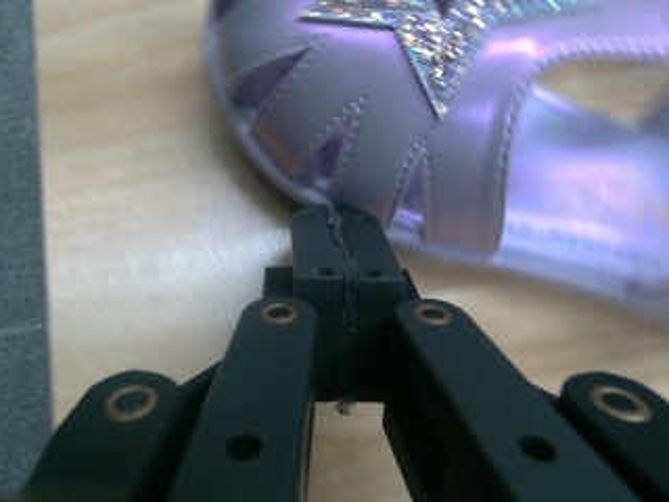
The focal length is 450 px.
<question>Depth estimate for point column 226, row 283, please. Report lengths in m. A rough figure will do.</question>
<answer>0.11 metres</answer>
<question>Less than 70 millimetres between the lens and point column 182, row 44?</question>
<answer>no</answer>
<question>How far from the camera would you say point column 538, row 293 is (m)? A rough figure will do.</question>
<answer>0.13 metres</answer>
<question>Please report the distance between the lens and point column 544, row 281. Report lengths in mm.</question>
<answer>130 millimetres</answer>
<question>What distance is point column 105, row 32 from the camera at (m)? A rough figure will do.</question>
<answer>0.12 metres</answer>
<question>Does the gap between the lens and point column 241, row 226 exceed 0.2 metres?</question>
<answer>no</answer>
